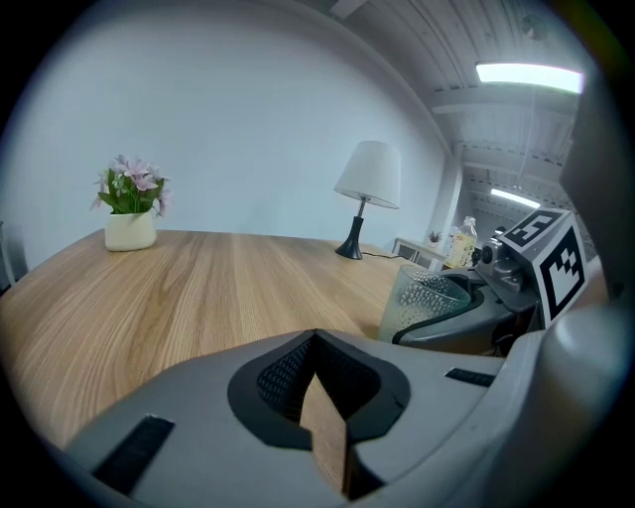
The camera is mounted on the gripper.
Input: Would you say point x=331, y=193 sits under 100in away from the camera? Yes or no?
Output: yes
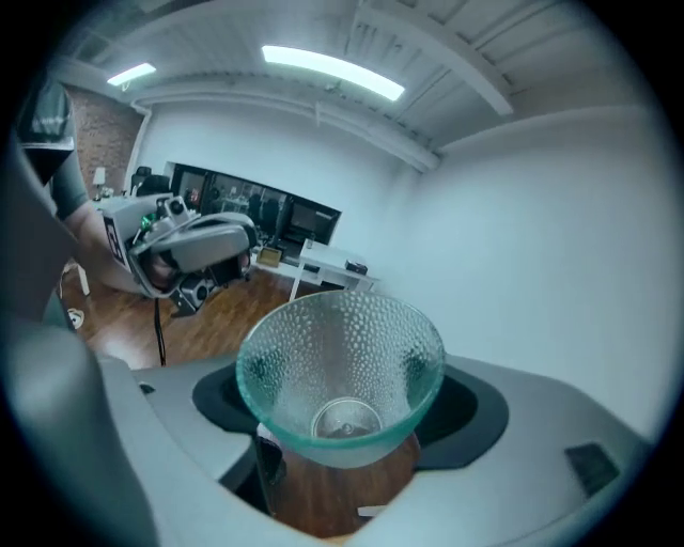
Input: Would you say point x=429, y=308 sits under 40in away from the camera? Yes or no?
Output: no
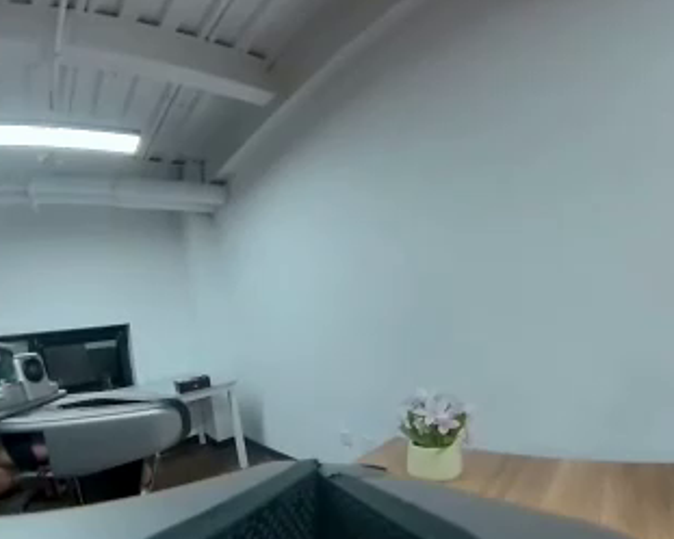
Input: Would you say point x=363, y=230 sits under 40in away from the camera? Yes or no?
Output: no
